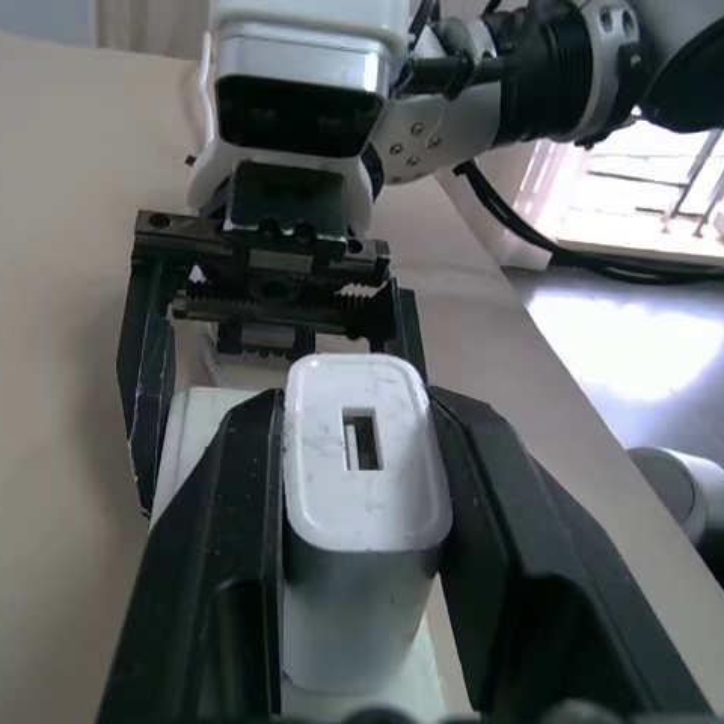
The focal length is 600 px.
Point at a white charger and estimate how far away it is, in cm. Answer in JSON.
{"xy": [356, 521], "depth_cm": 7.7}
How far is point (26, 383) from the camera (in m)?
0.209
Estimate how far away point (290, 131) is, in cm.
15.3
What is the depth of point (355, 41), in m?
0.128
